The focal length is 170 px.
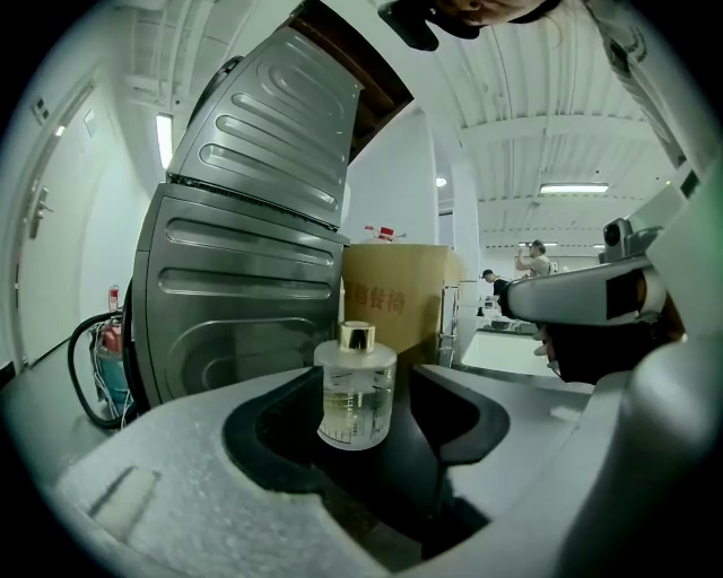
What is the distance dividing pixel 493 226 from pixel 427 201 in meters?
3.643

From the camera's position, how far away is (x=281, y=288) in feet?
1.085

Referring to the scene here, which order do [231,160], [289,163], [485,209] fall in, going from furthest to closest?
[485,209] > [289,163] > [231,160]

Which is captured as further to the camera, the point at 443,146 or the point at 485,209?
the point at 485,209

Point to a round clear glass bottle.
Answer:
(356, 390)

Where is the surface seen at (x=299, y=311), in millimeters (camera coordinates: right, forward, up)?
(-145, 367, -53)

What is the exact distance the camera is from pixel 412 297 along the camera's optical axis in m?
0.517

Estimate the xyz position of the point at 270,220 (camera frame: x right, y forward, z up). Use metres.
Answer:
(-0.185, 0.299, 0.132)

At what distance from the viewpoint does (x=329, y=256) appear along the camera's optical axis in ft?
1.390

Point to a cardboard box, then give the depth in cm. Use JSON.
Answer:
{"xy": [395, 295], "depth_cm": 55.0}

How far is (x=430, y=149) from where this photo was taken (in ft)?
3.114

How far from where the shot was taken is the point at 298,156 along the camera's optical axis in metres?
0.321

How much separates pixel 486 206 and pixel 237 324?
11.640 feet

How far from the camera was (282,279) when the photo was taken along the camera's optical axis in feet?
1.087

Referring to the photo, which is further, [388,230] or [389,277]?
[388,230]

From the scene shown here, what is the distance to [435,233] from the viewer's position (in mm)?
944

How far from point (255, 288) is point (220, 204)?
0.162m

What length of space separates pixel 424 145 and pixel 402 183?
13.57 inches

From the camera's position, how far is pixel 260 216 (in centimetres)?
28.2
